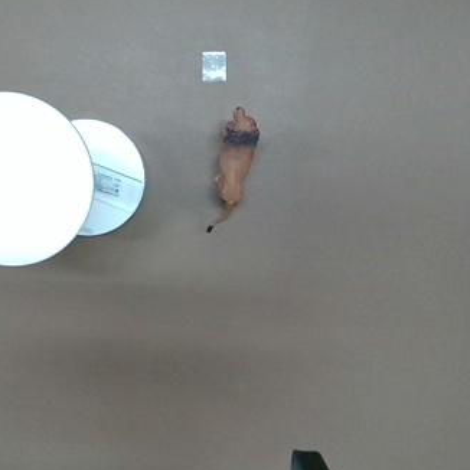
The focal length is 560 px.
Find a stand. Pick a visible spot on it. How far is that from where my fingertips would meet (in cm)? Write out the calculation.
Where the fingertips would meet: at (128, 464), depth ≈ 16.4 cm
Stand: at (30, 178), depth ≈ 37.3 cm
Ahead = object depth − fingertip depth = 37.3 − 16.4 = 20.9 cm
Right of the fingertips ≈ -7.8 cm
Down from the fingertips ≈ -11.2 cm
Distance = √(ahead² + right² + down²) = √(20.9² + (-7.8)² + (-11.2)²) = 25.0 cm
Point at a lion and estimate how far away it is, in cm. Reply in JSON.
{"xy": [237, 165], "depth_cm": 54.1}
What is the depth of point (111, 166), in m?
0.562
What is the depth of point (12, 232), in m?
0.380
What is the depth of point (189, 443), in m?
0.644
